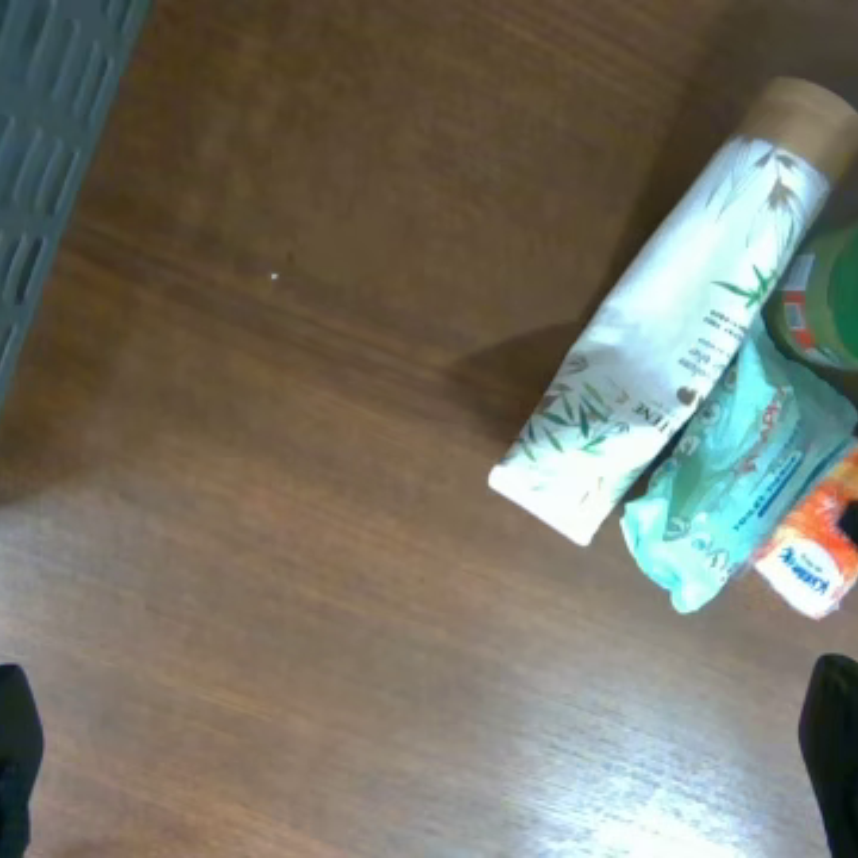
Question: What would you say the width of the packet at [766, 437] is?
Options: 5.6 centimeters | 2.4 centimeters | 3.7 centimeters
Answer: 5.6 centimeters

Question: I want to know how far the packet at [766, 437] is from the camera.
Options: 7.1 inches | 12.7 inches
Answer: 12.7 inches

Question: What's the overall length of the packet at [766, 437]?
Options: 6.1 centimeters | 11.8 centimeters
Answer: 11.8 centimeters

